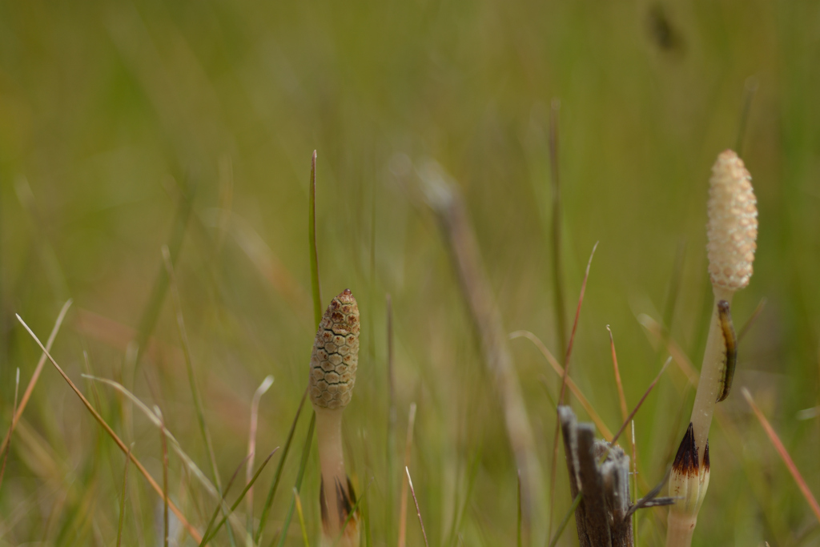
Judging by the image, how wide do you think the brown-tinged spore cone at pixel (730, 223) is? Reply in plain English.
=> About 0.8 cm.
how long the brown-tinged spore cone at pixel (730, 223) is? Reply in plain English.
=> Roughly 2.2 cm at its longest.
